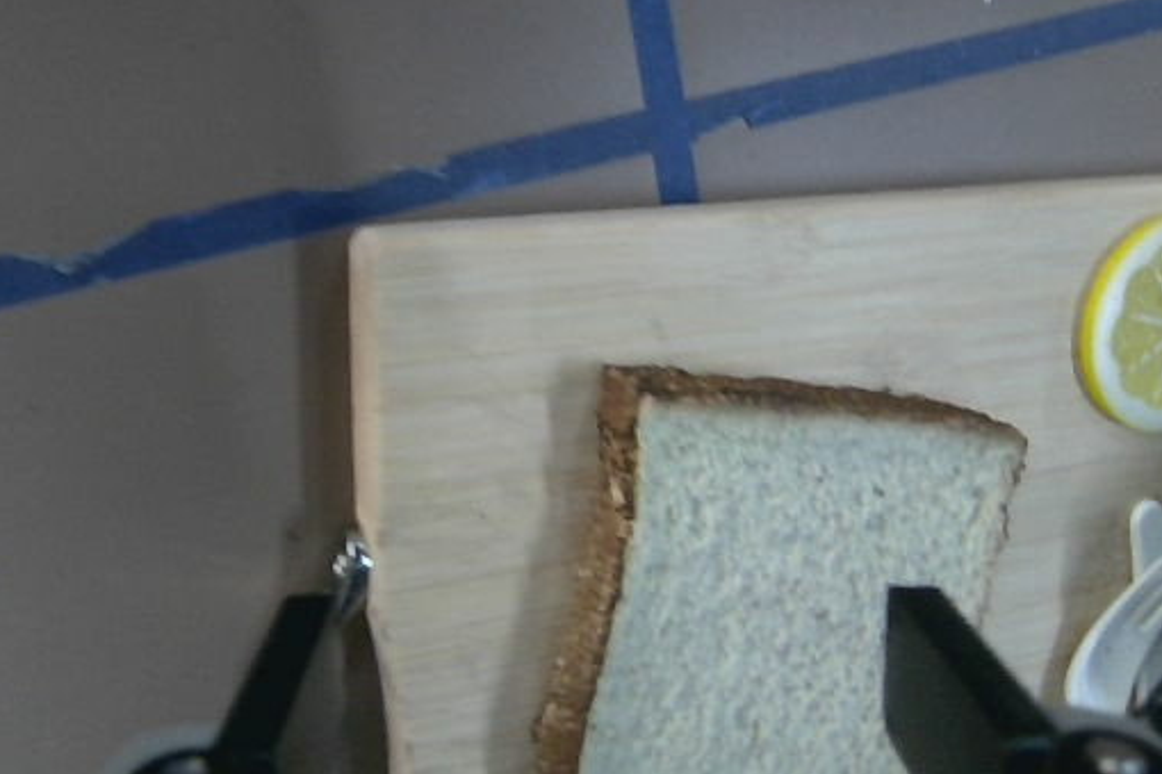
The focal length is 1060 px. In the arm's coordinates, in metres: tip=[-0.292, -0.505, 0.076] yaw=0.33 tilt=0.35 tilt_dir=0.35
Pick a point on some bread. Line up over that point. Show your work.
Bread: pixel (764, 506)
Spot straight below the gripper: (483, 497)
Error right in the image: about 0.058 m
Error up in the image: about -0.005 m
Image right, in the arm's axes = (cos(yaw), sin(yaw)) = (cos(0.33), sin(0.33)) = (0.946, 0.324)
Image up, in the arm's axes = (-sin(yaw), cos(yaw)) = (-0.324, 0.946)
Move = error right * image right + error up * image up = 0.058 * (0.946, 0.324) + (-0.005) * (-0.324, 0.946) = (0.056, 0.014) m
Goal = tip + move = (-0.292, -0.505) + (0.056, 0.014) = (-0.236, -0.491) m
Length of the move = sqrt(0.056^2 + 0.014^2) = 0.058 m
Lined up before moving (within 0.02 m)? 0.058 >= 0.02, so no
